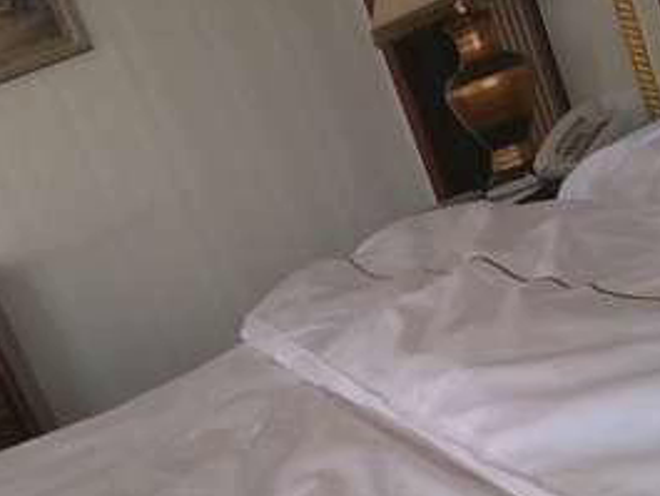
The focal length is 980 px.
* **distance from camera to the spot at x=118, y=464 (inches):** 40.4
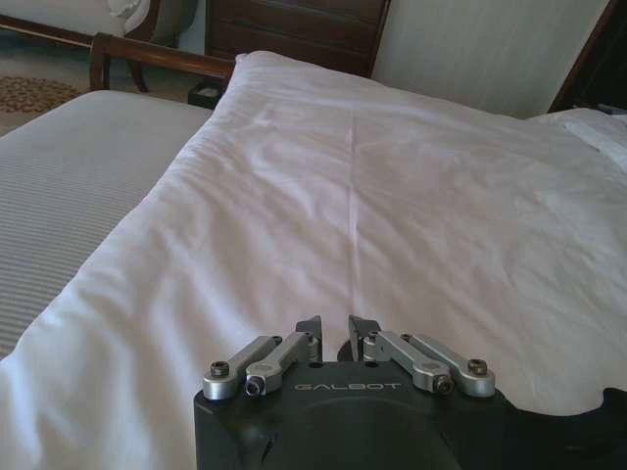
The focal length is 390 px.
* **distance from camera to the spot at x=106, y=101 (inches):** 45.8
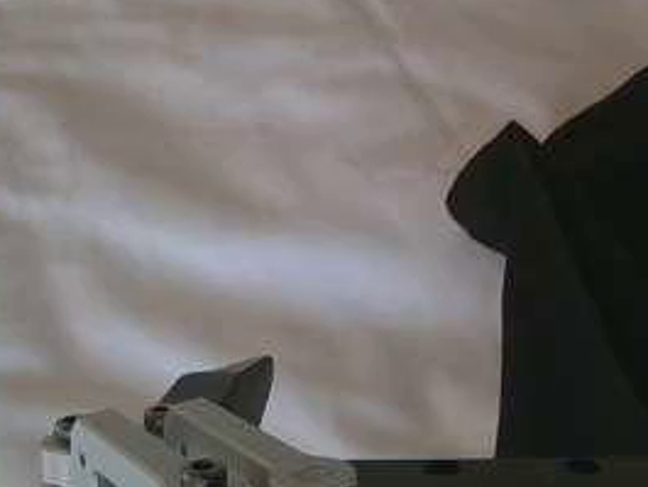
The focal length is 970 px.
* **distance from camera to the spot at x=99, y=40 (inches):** 23.8
